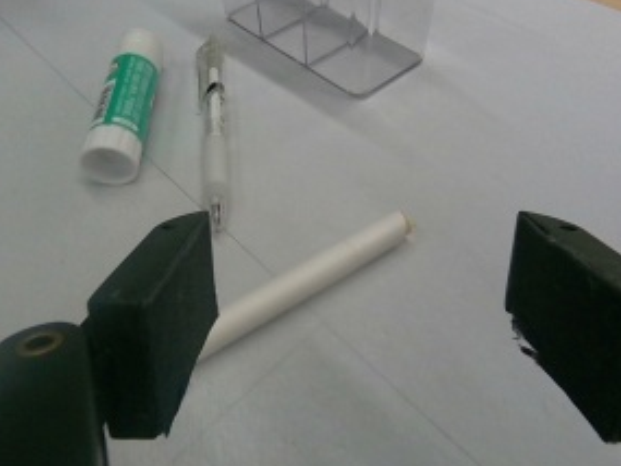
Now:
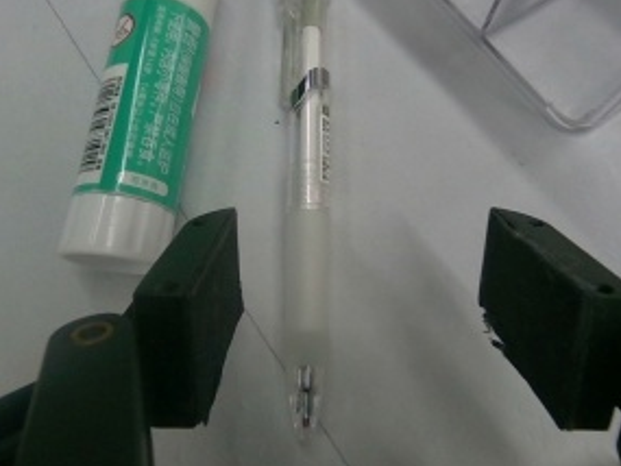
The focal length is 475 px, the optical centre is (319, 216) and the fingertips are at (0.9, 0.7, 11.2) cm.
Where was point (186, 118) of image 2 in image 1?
[147, 105]
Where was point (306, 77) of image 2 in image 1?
[211, 85]
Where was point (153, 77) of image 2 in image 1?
[130, 83]
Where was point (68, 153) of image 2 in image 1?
[78, 135]
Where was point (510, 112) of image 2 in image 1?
[324, 95]
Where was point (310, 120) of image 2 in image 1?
[214, 103]
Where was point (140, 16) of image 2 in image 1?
[122, 61]
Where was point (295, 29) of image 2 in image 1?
[204, 70]
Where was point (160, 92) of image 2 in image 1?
[133, 89]
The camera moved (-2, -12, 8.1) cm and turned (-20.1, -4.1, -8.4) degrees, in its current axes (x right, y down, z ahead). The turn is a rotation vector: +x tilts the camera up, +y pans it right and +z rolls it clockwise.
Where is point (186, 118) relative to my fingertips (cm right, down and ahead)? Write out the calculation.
Same point in image 1: (147, 105)
Lens distortion: small
Without the rotation = (147, 105) rotated by (20.1, 4.1, 8.4) degrees = (193, -117)
Shift in y = -117 - 118 = -235 px
Pixels from centre = -117 - 216 = -333 px
Depth = (focal length * move down - pixels from centre * move ahead) / shift = (475 * (-12) - (-333) * 8.1) / (-235) = (-5700 - (-2697.3)) / (-235) = -3002.7 / (-235) = 12.8 cm
Right of the camera = (x - centre x) * depth / focal length = (186 - 319) * 12.8 / 475 = -3.6 cm
Down from the camera = (y - centre y) * depth / focal length = (118 - 216) * 12.8 / 475 = -2.6 cm
Offset = (right, down, depth) - fingertips = (-3.6, -2.6, 12.8) - (0.9, 0.7, 11.2) = (-4.5, -3.3, 1.6) cm
Between the fingers? no
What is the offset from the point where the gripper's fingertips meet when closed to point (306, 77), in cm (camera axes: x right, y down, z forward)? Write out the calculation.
Same point in image 1: (211, 85)
Lens distortion: small
Without the rotation = (211, 85) rotated by (20.1, 4.1, 8.4) degrees = (267, -135)
Shift in y = -135 - 77 = -212 px
Pixels from centre = -135 - 216 = -351 px
Depth = (focal length * move down - pixels from centre * move ahead) / shift = (475 * (-12) - (-351) * 8.1) / (-212) = (-5700 - (-2843.1)) / (-212) = -2856.9 / (-212) = 13.5 cm
Right of the camera = (x - centre x) * depth / focal length = (306 - 319) * 13.5 / 475 = -0.4 cm
Down from the camera = (y - centre y) * depth / focal length = (77 - 216) * 13.5 / 475 = -4.0 cm
Offset = (right, down, depth) - fingertips = (-0.4, -4.0, 13.5) - (0.9, 0.7, 11.2) = (-1.3, -4.7, 2.3) cm
Between the fingers? no
